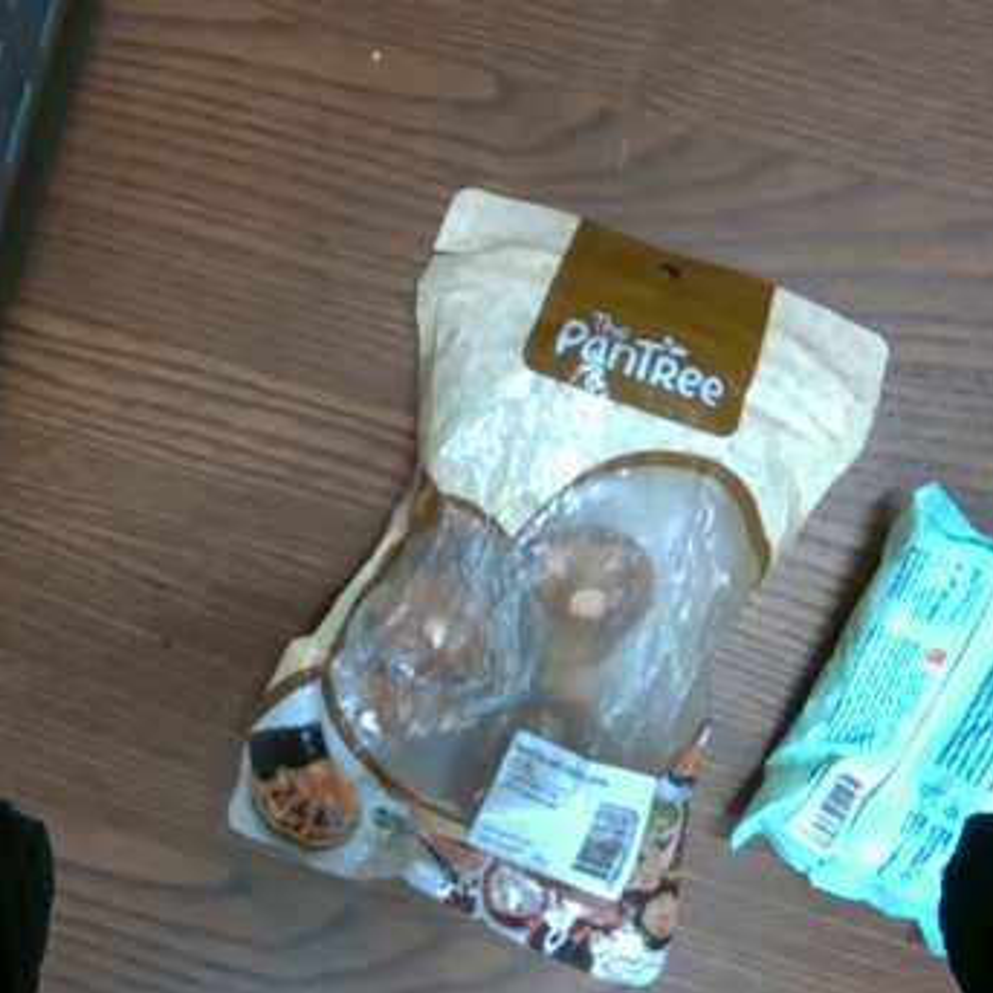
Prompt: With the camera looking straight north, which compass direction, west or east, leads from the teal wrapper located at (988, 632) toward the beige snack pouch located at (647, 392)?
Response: West

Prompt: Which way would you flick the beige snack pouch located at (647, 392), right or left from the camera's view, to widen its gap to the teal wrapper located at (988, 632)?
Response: Left

